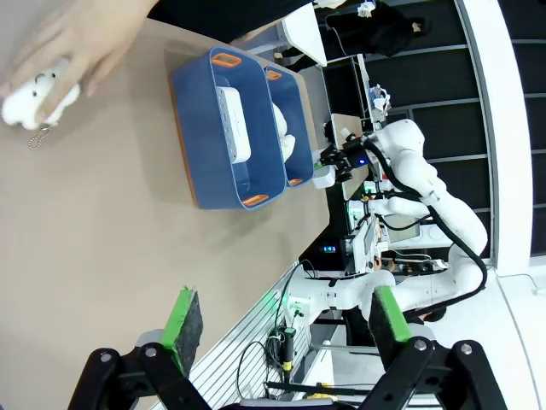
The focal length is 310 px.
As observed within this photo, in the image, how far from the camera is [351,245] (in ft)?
6.681

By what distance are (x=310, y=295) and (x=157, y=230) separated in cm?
76.7

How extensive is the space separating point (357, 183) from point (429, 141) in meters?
2.286

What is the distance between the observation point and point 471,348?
8.1cm

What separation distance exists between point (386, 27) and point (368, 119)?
1734 mm

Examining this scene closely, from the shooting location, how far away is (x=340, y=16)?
255.6 centimetres

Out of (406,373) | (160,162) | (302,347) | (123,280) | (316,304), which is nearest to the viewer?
(406,373)

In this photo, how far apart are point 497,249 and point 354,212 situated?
300.4cm

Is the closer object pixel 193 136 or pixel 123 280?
pixel 123 280

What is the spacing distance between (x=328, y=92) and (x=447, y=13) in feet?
7.185

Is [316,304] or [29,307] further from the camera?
[316,304]

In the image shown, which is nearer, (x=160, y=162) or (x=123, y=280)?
(x=123, y=280)

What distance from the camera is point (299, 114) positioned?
2.619ft

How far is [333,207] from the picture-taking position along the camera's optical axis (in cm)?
198.9

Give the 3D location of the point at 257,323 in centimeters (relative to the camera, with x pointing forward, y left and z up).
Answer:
(94.7, 5.0, -36.3)

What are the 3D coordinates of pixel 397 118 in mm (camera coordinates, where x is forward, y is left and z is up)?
(3986, -1760, 1284)

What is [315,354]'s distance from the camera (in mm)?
1295

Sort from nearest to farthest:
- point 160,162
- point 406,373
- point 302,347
point 406,373 < point 160,162 < point 302,347

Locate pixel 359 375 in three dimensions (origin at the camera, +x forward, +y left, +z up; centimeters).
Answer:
(229.4, -73.5, -140.0)

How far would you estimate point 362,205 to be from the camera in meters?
2.111

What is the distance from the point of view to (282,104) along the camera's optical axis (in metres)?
0.806

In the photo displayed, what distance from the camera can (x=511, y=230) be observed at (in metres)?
3.334

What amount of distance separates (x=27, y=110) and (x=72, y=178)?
106 mm
